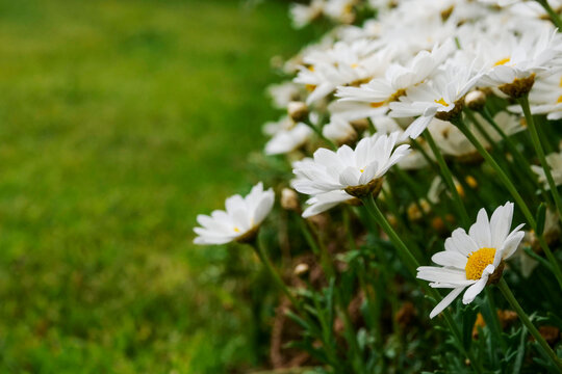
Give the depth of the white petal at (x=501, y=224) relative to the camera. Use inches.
approximately 14.6 inches
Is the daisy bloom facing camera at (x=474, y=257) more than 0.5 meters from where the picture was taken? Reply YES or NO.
NO
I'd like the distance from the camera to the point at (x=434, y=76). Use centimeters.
approximately 41.5 centimeters
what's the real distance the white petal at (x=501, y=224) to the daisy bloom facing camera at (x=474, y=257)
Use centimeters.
approximately 1.6 centimeters
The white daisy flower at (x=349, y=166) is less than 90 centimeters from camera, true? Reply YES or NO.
YES
